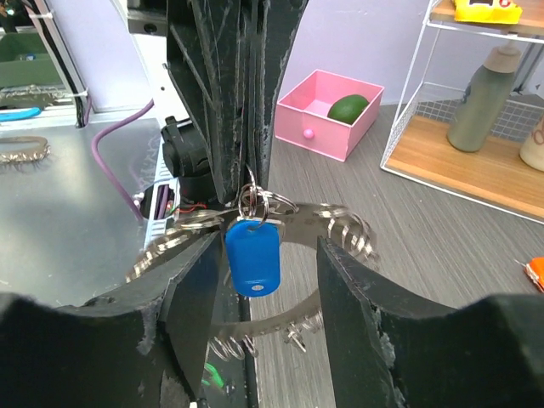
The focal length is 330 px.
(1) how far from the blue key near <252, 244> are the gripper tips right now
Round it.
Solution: Around 2 centimeters to the blue key near <252, 244>.
